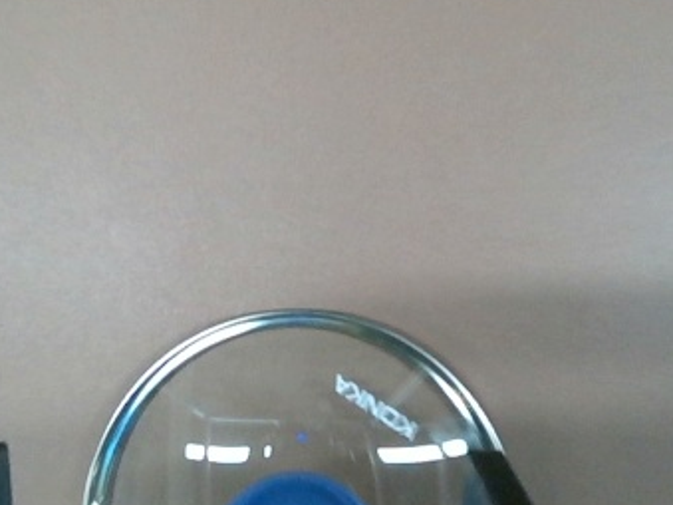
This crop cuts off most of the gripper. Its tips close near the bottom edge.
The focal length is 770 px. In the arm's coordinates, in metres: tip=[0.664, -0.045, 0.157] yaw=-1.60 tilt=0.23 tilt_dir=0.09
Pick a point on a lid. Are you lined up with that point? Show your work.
Lid: pixel (276, 496)
Spot straight below the gripper: (273, 405)
Gap right in the picture ≈ 0.003 m
Gap up in the picture ≈ -0.024 m
Picture right, in the arm's axes = (cos(yaw), sin(yaw)) = (cos(-1.60), sin(-1.60)) = (-0.029, -1.000)
Picture up, in the arm's axes = (-sin(yaw), cos(yaw)) = (1.000, -0.029)
Move = gap right × picture right + gap up × picture up = 0.003 × (-0.029, -1.000) + (-0.024) × (1.000, -0.029) = (-0.024, -0.002) m
Goal = tip + move = (0.664, -0.045) + (-0.024, -0.002) = (0.640, -0.047) m
Length of the move = √((-0.024)² + (-0.002)²) = 0.024 m
Lined up (within 0.02 m)? 0.024 ≥ 0.02, so no
